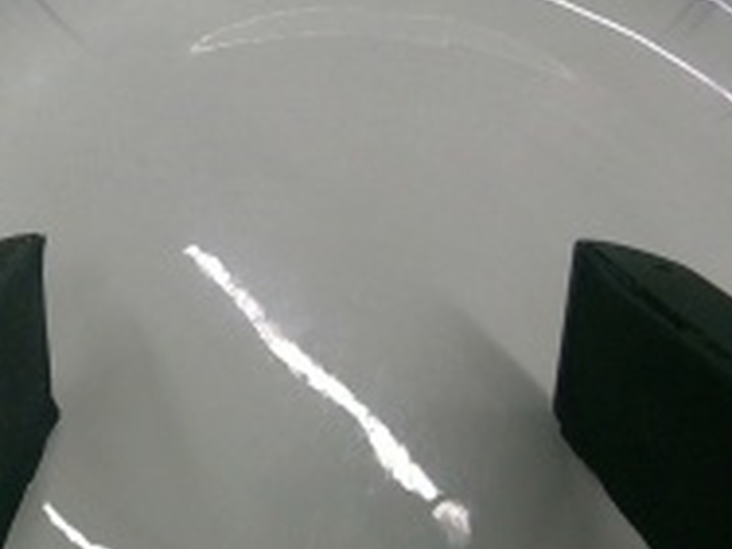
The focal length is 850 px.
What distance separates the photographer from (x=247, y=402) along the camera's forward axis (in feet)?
0.37

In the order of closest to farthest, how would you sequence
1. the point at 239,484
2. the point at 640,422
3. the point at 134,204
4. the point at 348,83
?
the point at 640,422, the point at 239,484, the point at 134,204, the point at 348,83

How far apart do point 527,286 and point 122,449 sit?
0.06 m

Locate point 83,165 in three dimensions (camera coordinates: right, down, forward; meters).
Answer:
(-0.046, -0.018, 0.131)

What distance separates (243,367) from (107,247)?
29 millimetres

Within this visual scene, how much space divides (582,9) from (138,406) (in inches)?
4.36

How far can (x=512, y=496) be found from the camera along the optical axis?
0.366 feet

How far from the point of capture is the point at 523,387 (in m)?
0.12

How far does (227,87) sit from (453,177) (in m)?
0.04

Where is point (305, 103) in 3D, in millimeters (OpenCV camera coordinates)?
(-11, -30, 148)

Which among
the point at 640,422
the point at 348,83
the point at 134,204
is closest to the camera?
the point at 640,422

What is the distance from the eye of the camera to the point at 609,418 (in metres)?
0.09

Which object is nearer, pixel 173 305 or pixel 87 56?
pixel 173 305

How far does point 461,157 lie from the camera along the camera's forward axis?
0.478 ft

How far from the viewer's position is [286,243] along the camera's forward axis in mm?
130

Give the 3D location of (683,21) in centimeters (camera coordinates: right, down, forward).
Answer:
(5.5, -4.5, 15.9)

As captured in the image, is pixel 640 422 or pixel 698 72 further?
pixel 698 72

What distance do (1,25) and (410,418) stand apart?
9.3 cm

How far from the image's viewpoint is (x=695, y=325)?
78 mm

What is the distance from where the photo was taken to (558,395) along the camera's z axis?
116 mm

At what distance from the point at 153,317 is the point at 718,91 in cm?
10.3

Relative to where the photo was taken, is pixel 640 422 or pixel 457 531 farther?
pixel 457 531

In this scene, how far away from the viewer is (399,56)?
157 mm
